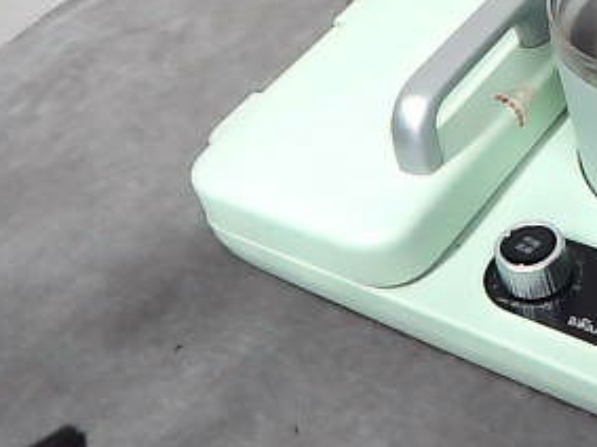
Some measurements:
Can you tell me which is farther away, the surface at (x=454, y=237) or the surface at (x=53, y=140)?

The surface at (x=53, y=140)

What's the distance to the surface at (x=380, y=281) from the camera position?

~46.8 centimeters

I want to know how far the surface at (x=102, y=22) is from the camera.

~94.4 centimeters

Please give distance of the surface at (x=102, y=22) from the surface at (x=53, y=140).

~18.4 centimeters

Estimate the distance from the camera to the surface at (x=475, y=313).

~43.7 centimeters

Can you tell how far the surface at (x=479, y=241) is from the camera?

~46.9 centimeters

